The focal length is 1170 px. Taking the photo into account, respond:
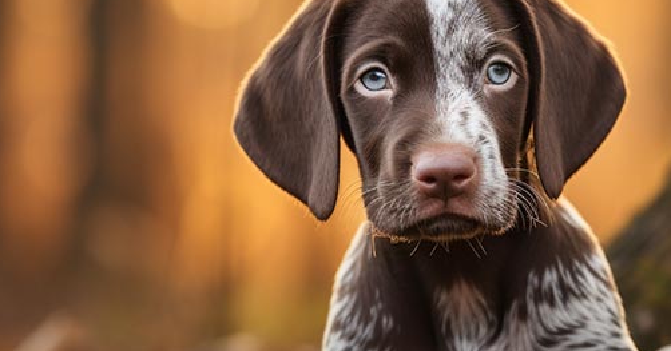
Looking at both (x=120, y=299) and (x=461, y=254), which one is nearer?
(x=461, y=254)

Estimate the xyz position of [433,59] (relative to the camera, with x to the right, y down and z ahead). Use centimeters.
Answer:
(28, -34, 338)

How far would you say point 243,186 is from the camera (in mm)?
23669

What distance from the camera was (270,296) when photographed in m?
23.7

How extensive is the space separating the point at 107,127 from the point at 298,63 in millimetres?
17834

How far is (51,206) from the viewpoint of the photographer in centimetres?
2065

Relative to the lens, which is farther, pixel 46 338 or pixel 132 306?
pixel 132 306

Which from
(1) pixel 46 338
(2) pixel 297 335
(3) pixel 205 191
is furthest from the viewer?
(3) pixel 205 191

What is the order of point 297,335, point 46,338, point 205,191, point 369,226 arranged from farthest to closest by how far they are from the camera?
point 205,191 > point 297,335 > point 46,338 > point 369,226

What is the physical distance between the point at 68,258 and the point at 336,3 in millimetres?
17707

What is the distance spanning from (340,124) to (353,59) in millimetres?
270

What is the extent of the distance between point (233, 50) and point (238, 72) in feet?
1.88

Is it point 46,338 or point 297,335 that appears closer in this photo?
point 46,338

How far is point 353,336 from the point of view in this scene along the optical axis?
3.58 m

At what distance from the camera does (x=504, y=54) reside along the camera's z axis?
11.2 feet

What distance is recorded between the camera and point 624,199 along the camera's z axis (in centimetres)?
3186

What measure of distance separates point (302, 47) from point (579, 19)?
863 mm

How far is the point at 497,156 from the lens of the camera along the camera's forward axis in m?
3.22

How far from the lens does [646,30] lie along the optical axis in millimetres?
29314

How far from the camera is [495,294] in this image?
3490mm

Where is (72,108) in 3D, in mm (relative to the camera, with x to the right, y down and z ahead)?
(-4625, -1175, 20884)

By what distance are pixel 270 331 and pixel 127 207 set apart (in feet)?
13.6

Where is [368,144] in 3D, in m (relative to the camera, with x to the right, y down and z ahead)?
(0.10, -0.09, 3.44)
